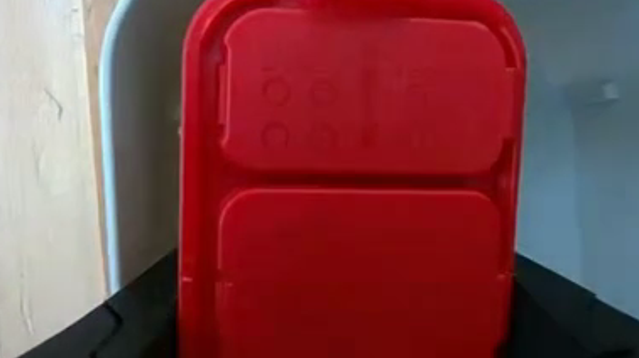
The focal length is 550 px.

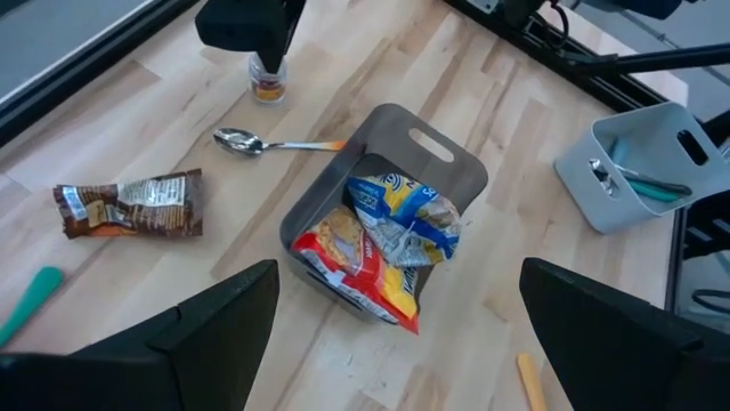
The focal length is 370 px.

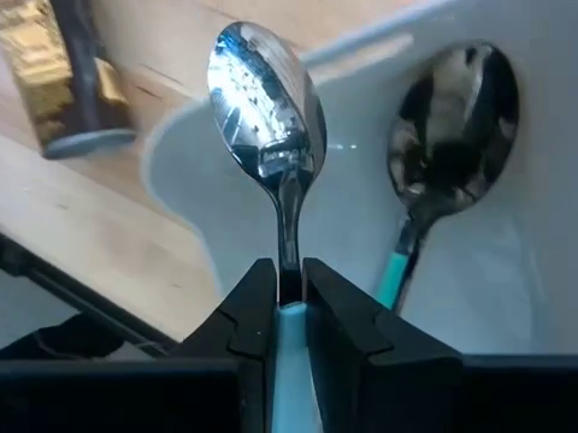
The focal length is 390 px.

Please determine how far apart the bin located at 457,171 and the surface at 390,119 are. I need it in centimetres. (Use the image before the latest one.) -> 9.3 cm
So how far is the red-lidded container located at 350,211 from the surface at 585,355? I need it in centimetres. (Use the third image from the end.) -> 3.1 cm
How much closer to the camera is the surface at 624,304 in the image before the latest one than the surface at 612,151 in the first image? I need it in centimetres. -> 9.1 cm
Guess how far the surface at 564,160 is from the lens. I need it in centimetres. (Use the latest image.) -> 17.7 cm
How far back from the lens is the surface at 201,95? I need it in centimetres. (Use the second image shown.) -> 42.3 cm
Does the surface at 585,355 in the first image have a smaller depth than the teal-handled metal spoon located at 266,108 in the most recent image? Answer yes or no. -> yes
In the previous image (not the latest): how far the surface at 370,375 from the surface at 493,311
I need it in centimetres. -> 15.7 cm
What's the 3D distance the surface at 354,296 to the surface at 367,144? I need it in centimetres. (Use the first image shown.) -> 2.0 cm
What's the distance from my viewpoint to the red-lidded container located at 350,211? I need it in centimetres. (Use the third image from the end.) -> 7.1 cm
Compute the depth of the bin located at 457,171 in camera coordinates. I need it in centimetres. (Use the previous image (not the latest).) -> 40.5 cm
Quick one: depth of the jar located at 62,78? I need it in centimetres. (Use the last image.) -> 17.7 cm
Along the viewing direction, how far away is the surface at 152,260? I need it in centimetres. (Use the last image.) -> 23.9 cm
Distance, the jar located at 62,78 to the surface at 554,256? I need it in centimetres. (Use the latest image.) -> 24.1 cm
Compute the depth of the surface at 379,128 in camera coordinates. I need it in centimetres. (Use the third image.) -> 19.0 cm
